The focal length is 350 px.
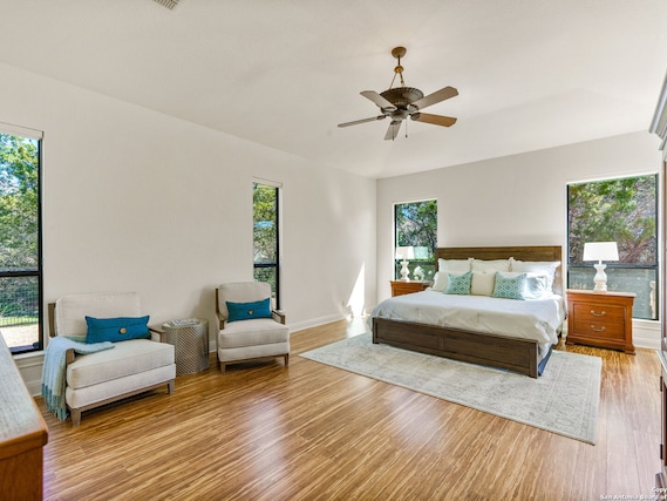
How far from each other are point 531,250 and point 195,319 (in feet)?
15.9

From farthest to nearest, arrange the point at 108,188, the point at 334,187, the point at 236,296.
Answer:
1. the point at 334,187
2. the point at 236,296
3. the point at 108,188

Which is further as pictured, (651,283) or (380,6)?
(651,283)

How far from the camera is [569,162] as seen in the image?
5.09 meters

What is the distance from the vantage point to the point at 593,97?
3.79 m

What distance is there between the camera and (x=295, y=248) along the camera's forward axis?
5491mm

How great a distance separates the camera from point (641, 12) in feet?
8.06

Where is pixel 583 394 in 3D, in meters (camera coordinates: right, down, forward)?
(2.20, 1.28, 3.12)

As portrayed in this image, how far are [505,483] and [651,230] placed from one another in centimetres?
438

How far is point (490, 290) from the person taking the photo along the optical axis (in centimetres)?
491

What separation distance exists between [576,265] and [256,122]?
193 inches

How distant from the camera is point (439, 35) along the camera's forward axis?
8.84 ft

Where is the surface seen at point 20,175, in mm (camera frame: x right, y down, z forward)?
(-2877, -688, 3120)

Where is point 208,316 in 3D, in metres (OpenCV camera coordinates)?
(-1.60, 0.83, 4.36)

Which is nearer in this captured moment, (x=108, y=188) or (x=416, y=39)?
(x=416, y=39)

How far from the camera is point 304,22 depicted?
8.31 feet

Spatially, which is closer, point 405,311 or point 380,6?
point 380,6

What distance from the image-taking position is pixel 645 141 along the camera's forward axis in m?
4.54

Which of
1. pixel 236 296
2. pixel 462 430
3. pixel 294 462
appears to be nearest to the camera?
pixel 294 462

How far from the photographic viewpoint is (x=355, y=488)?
1.94 meters

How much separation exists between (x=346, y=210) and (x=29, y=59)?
469cm

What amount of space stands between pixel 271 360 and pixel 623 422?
10.6ft

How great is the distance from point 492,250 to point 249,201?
3.89m
